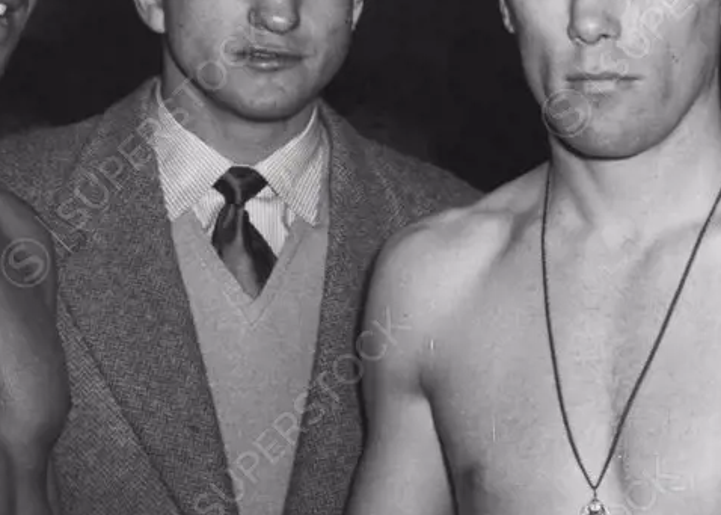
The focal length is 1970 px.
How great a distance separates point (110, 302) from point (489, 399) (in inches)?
30.3

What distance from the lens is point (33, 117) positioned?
19.1 feet

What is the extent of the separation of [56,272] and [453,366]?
0.66m

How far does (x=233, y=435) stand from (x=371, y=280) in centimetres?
51

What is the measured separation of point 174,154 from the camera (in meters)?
3.31

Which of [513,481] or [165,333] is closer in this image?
[513,481]

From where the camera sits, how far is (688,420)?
2.49 m

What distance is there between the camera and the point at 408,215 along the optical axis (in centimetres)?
335

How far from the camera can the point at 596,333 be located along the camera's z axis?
262 cm

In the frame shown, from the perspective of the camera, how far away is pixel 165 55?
3.32 meters

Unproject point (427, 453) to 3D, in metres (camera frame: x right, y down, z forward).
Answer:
(0.09, 0.27, 2.73)

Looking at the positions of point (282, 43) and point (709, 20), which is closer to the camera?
point (709, 20)

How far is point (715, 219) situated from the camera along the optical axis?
2.60m

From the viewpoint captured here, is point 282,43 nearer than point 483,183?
Yes

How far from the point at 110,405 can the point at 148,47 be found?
3110mm

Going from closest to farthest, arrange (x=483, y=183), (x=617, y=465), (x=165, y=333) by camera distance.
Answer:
(x=617, y=465)
(x=165, y=333)
(x=483, y=183)

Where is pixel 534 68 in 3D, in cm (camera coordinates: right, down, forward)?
(23, -24, 257)

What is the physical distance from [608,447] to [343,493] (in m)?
0.76

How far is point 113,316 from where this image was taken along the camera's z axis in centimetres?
312

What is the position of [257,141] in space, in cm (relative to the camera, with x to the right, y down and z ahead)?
(-17, -19, 328)

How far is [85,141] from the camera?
330 centimetres

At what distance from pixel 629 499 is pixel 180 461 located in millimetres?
869

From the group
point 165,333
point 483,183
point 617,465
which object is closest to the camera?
point 617,465
